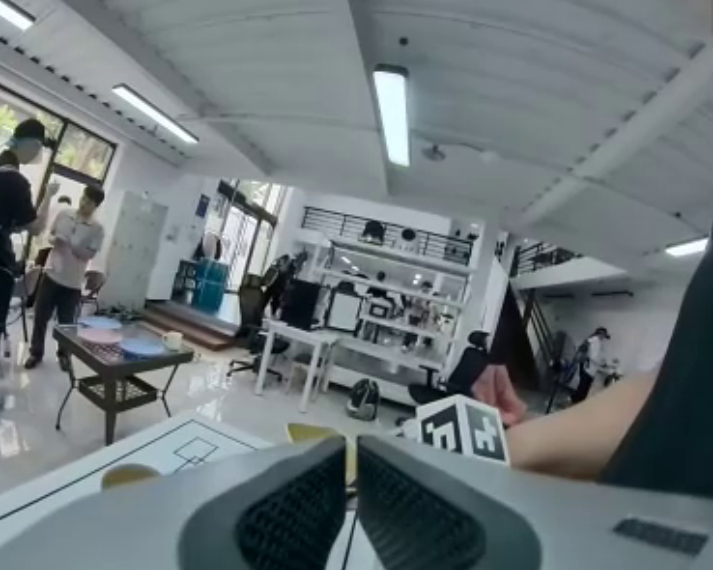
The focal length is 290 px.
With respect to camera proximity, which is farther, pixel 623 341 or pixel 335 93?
pixel 623 341

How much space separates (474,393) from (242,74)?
12.052 ft

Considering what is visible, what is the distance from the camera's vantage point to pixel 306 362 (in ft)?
10.433

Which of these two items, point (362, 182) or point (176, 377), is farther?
point (362, 182)

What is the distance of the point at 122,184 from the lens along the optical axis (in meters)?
3.481

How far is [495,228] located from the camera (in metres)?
3.597

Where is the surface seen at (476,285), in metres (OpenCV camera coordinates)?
(1.519, -0.006, 3.563)

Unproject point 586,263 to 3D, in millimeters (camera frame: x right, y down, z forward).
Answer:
(4114, -406, 4473)

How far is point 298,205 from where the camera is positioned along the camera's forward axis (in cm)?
492.3

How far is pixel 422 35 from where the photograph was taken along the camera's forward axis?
1474mm

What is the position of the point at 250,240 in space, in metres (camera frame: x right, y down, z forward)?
(-1.902, -0.807, 5.040)

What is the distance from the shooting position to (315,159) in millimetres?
3766

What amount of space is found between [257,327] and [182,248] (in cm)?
300.5

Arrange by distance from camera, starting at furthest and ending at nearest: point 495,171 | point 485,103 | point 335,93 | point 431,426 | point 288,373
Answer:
point 288,373
point 495,171
point 335,93
point 485,103
point 431,426

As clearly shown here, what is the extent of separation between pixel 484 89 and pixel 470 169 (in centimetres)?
122.2

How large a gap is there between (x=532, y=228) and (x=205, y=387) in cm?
431.3

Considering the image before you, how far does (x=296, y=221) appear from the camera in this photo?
4.915 meters

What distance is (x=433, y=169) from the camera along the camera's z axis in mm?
3227

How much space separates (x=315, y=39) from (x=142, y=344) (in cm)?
222.6

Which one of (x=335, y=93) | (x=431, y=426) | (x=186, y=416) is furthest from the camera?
(x=335, y=93)

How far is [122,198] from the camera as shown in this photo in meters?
3.251

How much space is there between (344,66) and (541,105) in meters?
1.459

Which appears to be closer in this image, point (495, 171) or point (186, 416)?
point (186, 416)
